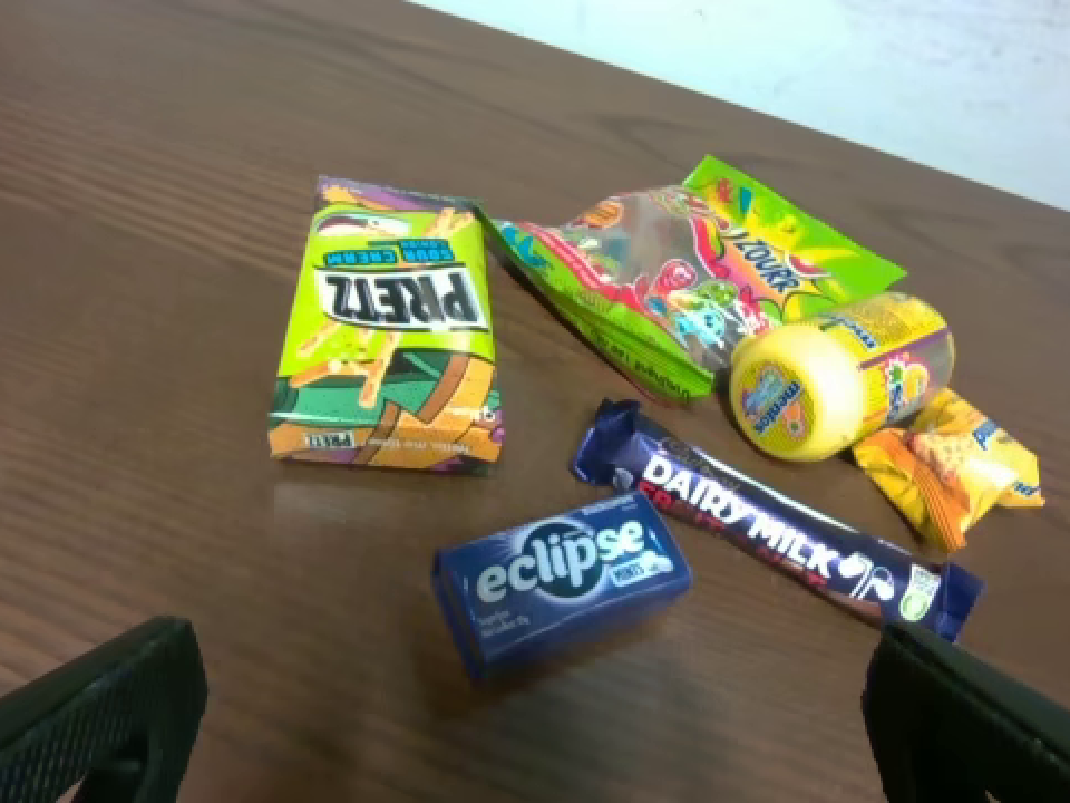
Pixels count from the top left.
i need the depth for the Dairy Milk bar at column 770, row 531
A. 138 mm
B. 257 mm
B
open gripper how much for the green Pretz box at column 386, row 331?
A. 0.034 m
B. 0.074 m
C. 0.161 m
B
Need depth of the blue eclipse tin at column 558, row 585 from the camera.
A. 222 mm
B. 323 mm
A
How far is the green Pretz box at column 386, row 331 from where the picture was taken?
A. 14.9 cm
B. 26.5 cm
B
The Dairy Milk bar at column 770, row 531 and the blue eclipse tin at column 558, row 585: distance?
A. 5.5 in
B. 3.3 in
B
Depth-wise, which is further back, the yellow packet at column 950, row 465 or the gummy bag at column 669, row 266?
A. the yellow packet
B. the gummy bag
B
